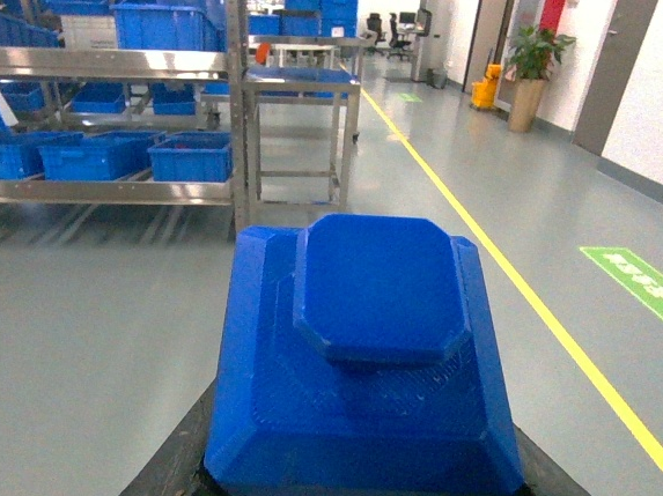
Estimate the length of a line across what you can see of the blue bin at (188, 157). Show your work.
Actual size ≈ 35.1 cm
Opposite edges: (150, 157), (230, 157)
Size in the image = 230 − 150 = 80 px
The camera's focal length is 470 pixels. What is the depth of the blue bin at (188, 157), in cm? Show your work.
Depth = focal length × actual size / size in the image = 470 × 35.1 / 80 = 206.2 cm
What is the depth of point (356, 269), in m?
0.07
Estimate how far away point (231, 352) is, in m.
0.07
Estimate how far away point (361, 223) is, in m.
0.07
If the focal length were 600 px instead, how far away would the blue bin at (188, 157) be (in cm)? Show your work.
Depth = focal length × actual size / size in the image = 600 × 35.1 / 80 = 263.2 cm
